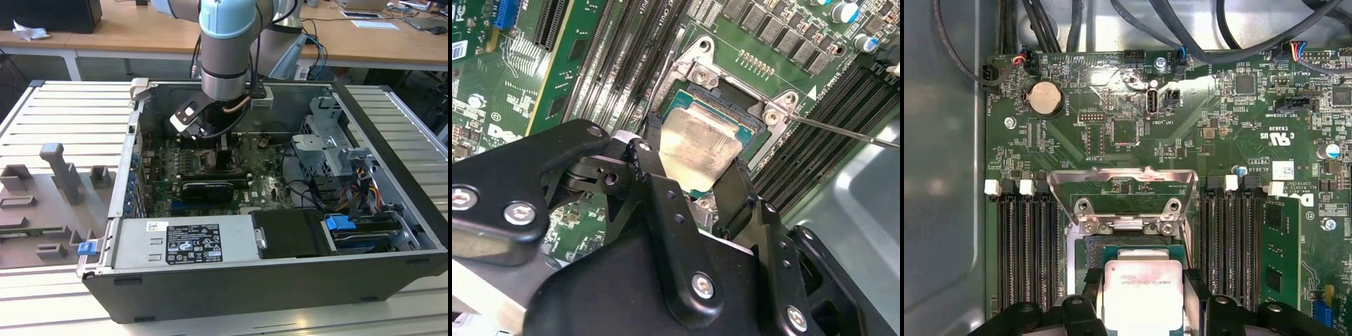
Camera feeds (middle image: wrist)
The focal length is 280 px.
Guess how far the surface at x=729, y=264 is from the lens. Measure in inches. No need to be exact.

3

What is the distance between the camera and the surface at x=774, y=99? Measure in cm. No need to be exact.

15

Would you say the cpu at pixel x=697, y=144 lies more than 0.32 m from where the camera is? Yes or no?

no

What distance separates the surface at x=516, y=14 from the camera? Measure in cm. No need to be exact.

13

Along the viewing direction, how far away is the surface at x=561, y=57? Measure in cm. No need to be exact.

11

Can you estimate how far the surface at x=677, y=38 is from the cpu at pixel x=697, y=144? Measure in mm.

52

